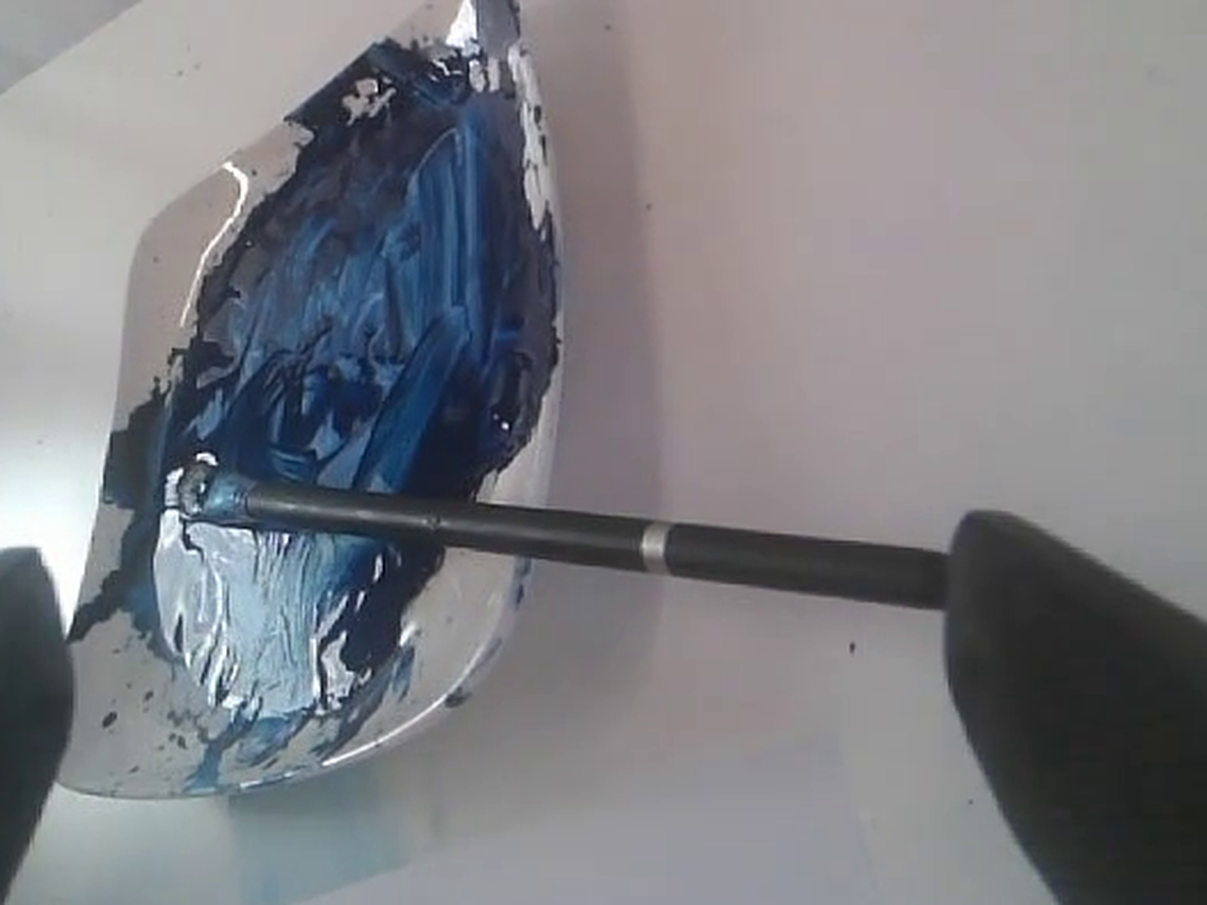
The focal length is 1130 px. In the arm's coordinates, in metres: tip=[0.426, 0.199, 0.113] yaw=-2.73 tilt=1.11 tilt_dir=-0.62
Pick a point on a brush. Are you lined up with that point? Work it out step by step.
Brush: at (576, 537)
Going straight down, the gripper lands at: (973, 763)
Error right in the picture ~ -0.050 m
Error up in the picture ~ 0.041 m
Picture right, in the arm's axes = (cos(yaw), sin(yaw)) = (cos(-2.73), sin(-2.73)) = (-0.916, -0.400)
Picture up, in the arm's axes = (-sin(yaw), cos(yaw)) = (0.400, -0.916)
Move = error right * picture right + error up * picture up = -0.050 * (-0.916, -0.400) + 0.041 * (0.400, -0.916) = (0.062, -0.018) m
Goal = tip + move = (0.426, 0.199) + (0.062, -0.018) = (0.488, 0.181) m
Distance to move = sqrt(0.062**2 + (-0.018)**2) = 0.065 m
Lined up (within 0.02 m)? 0.065 >= 0.02, so no
